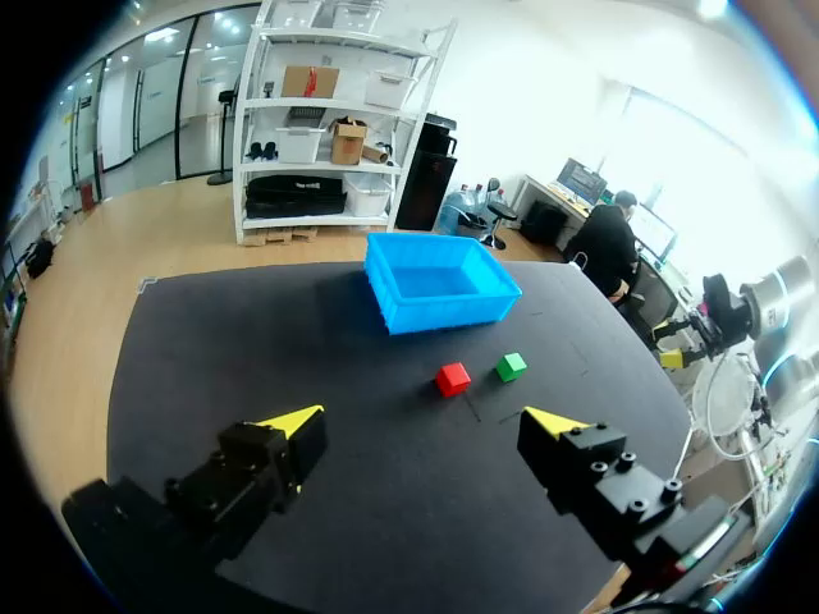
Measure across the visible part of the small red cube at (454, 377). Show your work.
True size ~ 4.0 cm
Edges: (438, 386), (466, 372)
Apparent size = sqrt((466 - 438)**2 + (386 - 372)**2) = 31 px
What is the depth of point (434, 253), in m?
0.503
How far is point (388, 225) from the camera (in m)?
1.844
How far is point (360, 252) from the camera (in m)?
1.701
